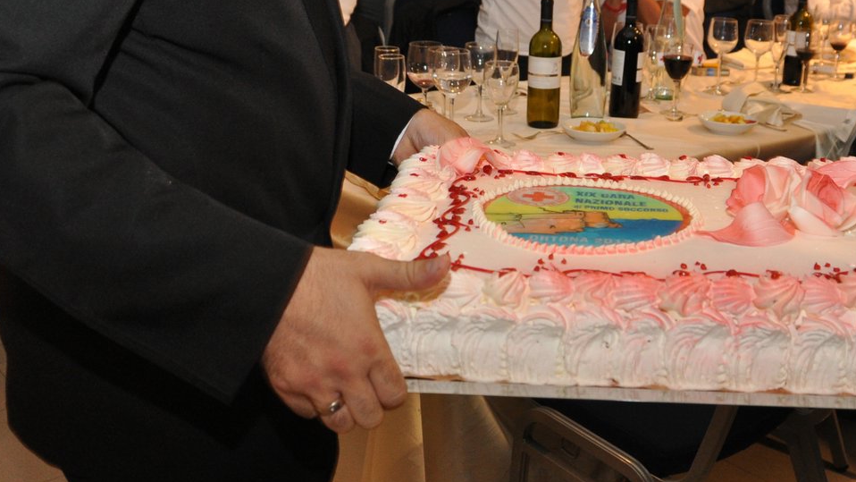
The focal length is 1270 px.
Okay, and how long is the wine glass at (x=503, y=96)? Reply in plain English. The longest side of the wine glass at (x=503, y=96) is approximately 0.2 meters.
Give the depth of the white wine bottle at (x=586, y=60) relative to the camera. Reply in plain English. The depth of the white wine bottle at (x=586, y=60) is 2.7 meters.
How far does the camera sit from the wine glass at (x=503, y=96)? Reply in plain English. The wine glass at (x=503, y=96) sits 2.4 meters from the camera.
